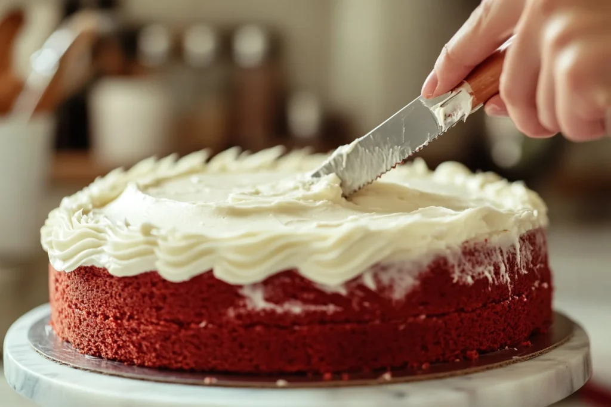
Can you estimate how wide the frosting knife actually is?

0.021 m.

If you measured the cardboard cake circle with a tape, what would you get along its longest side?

0.238 m.

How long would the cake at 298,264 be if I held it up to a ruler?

0.227 m.

